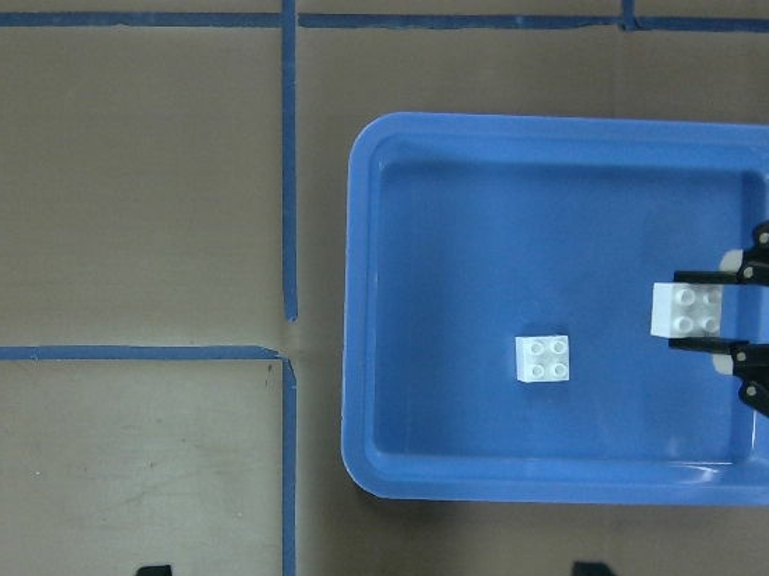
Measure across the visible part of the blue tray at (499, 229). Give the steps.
Physical span ≈ 26.5 cm
Edges: (554, 500), (562, 118)
Span in pixels = √((562 - 554)² + (500 - 118)²) = 382 px
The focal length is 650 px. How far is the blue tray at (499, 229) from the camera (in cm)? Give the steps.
Depth = focal length × physical span / span in pixels = 650 × 26.5 / 382 = 45.1 cm
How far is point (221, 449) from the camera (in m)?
0.485
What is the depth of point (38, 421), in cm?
48.3
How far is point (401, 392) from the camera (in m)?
0.483
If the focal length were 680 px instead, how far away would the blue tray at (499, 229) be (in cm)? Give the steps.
Depth = focal length × physical span / span in pixels = 680 × 26.5 / 382 = 47.2 cm
